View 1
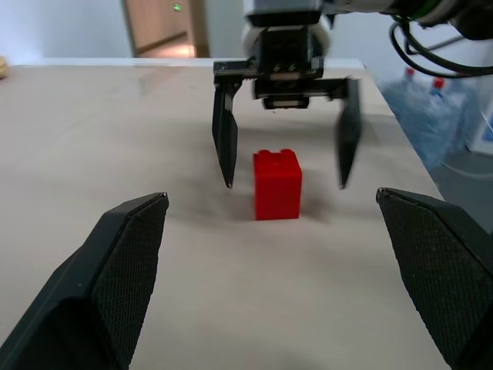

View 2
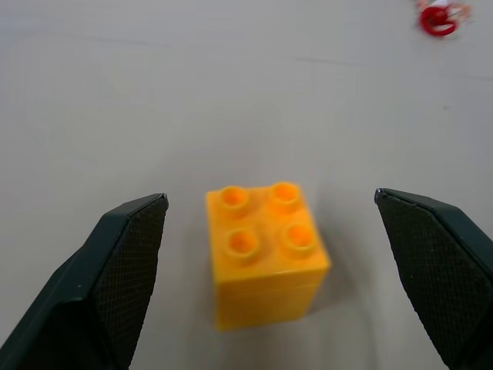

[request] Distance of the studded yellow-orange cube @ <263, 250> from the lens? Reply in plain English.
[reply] Depth: 9.5 cm.
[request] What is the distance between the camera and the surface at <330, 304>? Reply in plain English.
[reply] The surface at <330, 304> sits about 11.8 cm away.
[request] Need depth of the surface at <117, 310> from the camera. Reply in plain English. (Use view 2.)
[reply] It's about 6.2 cm away.
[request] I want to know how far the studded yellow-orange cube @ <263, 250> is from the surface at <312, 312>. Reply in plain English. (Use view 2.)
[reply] Approximately 4.0 cm.
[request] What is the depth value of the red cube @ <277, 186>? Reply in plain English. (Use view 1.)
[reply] Looks like 19.5 cm.
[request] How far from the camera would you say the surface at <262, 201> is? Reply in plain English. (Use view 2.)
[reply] Roughly 10.7 cm.
